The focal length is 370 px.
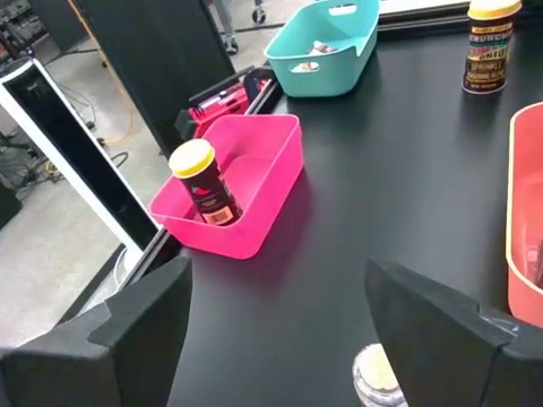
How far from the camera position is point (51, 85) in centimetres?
110.6

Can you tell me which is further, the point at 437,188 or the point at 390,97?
the point at 390,97

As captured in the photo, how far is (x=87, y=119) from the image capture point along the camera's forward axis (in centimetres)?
302.1

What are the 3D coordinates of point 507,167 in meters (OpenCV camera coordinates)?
(0.245, -0.037, 0.398)

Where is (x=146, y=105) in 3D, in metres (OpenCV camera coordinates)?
(-0.589, -0.459, 1.686)

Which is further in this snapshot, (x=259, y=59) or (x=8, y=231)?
(x=259, y=59)

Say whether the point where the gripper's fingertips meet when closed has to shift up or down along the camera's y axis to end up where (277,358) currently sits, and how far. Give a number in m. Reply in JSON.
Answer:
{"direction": "down", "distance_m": 0.117}

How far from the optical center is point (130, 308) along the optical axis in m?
0.07

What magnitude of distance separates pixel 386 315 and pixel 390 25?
694mm

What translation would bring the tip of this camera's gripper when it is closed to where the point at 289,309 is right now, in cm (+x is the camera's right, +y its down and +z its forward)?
(1.4, 8.1, 24.2)

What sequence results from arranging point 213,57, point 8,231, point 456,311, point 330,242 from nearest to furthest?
point 456,311 < point 330,242 < point 213,57 < point 8,231

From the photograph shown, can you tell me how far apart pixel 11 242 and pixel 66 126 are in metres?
1.36

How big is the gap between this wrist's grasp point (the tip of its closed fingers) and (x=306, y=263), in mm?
277

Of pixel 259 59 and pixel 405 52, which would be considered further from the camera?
pixel 259 59

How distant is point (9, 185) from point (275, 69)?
275.6 cm

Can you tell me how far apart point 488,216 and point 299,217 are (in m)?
0.19

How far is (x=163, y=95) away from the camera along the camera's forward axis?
1.73 metres

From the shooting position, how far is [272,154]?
0.51 metres

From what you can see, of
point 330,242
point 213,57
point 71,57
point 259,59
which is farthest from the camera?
point 71,57

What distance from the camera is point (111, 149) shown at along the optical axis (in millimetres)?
2530

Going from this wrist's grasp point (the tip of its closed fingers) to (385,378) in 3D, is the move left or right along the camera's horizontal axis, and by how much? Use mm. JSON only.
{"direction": "right", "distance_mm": 69}

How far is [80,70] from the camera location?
157.57 inches

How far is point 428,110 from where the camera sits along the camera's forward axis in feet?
1.63

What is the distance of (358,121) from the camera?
52.5cm

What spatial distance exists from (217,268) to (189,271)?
1.036ft

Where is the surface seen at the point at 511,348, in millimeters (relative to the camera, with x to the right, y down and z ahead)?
(38, 23, 60)

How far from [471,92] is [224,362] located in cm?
45.3
